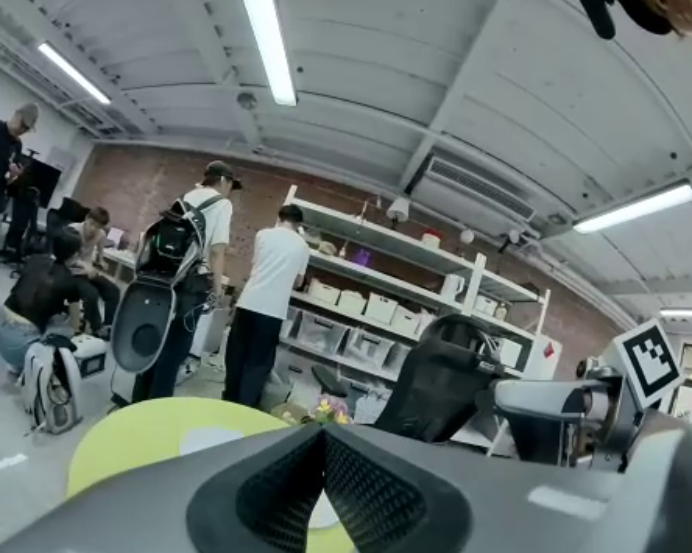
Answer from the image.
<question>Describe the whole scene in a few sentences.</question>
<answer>A wide-angle view shows a workshop-like room with a white ceiling, strip lights and a brick wall. Several people stand or crouch on the left and near white shelves filled with bins and other items. In the foreground are dark gripper fingers, a round yellow-green surface and a black chair.</answer>
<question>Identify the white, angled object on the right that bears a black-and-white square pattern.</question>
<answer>It is a fiducial marker, a printed square code like those used for visual tracking.</answer>
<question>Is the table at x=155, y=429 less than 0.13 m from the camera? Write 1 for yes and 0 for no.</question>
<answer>0</answer>
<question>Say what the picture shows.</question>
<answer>The picture shows a gripper's view of a busy indoor workspace with several people, storage shelves and a black office chair.</answer>
